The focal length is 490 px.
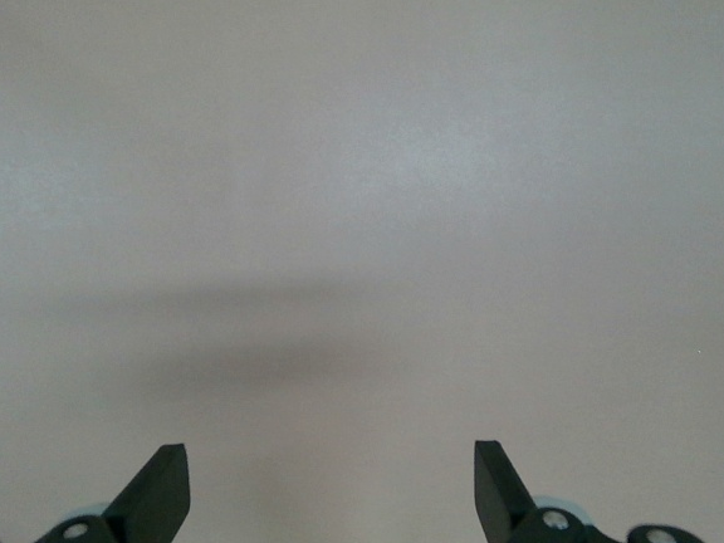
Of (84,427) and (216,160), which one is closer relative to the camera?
(216,160)

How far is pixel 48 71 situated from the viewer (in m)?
0.56

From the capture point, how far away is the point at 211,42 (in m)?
0.56

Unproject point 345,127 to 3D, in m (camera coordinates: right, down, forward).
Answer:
(-0.020, -0.168, 0.569)

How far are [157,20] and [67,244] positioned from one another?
28.5cm

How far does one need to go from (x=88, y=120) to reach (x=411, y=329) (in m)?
0.46

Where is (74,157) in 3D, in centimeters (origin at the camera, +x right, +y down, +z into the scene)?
(-34.0, -13.5, 57.3)

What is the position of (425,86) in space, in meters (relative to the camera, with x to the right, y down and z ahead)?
(0.074, -0.215, 0.563)

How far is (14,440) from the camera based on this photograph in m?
0.62

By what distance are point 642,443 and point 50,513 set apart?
775mm

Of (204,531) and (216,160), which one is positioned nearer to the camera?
(216,160)

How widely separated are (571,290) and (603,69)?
0.858 ft

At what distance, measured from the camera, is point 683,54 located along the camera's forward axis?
55.7 cm

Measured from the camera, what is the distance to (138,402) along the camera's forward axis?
61.3cm

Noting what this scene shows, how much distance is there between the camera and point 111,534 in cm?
10.7

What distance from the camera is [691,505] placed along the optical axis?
2.061 ft

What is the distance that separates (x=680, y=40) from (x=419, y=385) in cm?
50.7

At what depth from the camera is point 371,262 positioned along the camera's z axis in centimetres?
59.0

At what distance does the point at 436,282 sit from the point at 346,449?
243mm

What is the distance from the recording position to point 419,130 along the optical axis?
0.57m

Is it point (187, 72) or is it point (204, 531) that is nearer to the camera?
point (187, 72)
